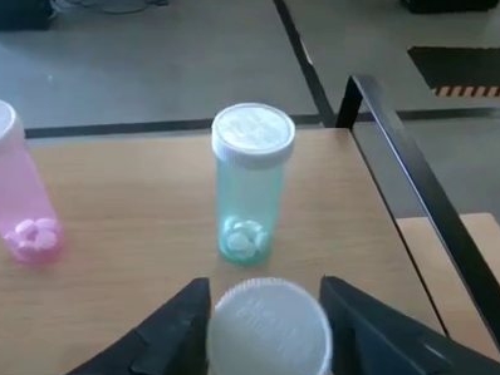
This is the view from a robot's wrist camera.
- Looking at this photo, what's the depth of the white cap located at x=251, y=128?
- ~12.7 cm.
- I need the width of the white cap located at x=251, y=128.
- ~2.5 cm.
